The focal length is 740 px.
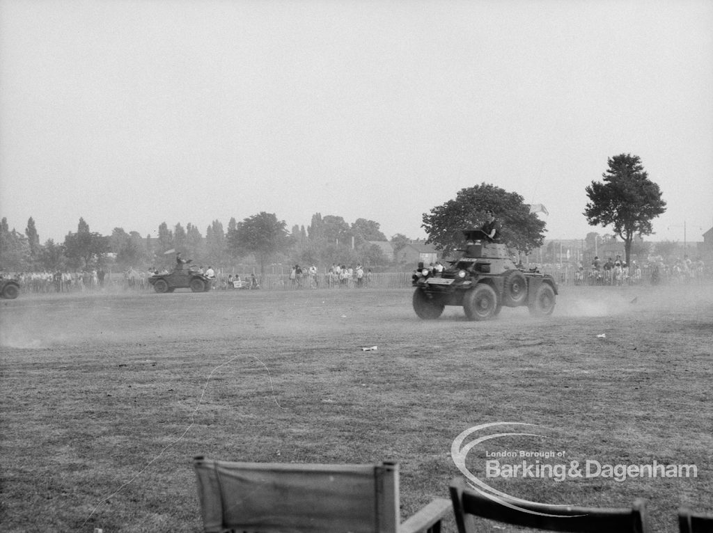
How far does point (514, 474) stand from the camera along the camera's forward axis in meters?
5.09

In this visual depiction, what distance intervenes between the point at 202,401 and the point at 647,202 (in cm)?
3425

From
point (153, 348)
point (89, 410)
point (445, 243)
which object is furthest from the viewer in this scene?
point (445, 243)

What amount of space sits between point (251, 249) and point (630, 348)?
52599 millimetres

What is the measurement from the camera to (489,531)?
4285mm

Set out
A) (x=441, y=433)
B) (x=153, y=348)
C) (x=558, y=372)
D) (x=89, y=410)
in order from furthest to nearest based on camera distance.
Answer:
(x=153, y=348) > (x=558, y=372) > (x=89, y=410) > (x=441, y=433)

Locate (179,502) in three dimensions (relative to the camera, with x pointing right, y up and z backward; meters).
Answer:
(-1.13, -1.51, -4.75)

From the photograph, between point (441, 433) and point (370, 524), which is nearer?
point (370, 524)

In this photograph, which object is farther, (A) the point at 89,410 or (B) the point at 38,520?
(A) the point at 89,410

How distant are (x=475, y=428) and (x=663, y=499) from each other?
1882 mm

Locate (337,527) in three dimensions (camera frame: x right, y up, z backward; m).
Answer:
(-0.06, -0.87, -2.49)

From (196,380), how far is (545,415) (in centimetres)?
436

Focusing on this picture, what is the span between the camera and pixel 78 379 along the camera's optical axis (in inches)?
363

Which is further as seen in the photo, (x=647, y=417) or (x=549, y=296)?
(x=549, y=296)

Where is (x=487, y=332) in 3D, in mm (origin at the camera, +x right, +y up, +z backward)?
(2470, -1245, -14062)

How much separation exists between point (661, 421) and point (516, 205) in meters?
25.3

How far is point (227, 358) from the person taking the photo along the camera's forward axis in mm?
10977

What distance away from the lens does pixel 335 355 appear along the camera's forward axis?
11.1 m

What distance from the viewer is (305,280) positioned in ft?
150

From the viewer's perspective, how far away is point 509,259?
18172 millimetres

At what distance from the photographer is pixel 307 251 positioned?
245 ft

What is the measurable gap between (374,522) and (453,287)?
1483 cm

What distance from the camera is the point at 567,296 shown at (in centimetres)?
2861
